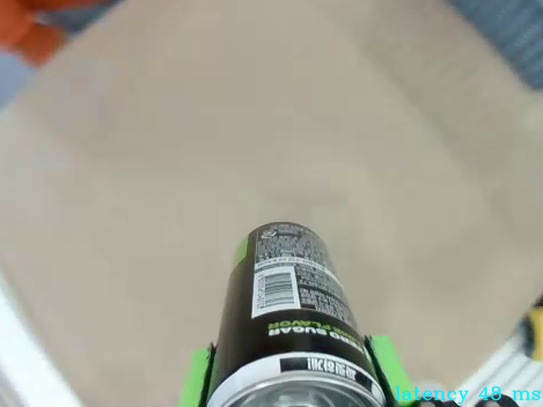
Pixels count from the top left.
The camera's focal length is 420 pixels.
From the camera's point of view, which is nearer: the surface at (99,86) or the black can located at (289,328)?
the black can located at (289,328)
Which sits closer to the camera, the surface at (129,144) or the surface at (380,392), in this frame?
the surface at (380,392)
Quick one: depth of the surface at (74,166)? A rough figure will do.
0.44 meters
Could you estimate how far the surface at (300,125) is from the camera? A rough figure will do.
0.44 meters
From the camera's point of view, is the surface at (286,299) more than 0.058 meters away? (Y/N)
Y
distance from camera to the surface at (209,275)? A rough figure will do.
0.42 meters
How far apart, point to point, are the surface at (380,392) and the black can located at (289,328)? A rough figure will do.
0.03 meters
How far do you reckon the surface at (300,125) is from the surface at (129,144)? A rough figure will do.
0.18 meters
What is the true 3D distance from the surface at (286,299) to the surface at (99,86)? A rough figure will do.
0.41 meters
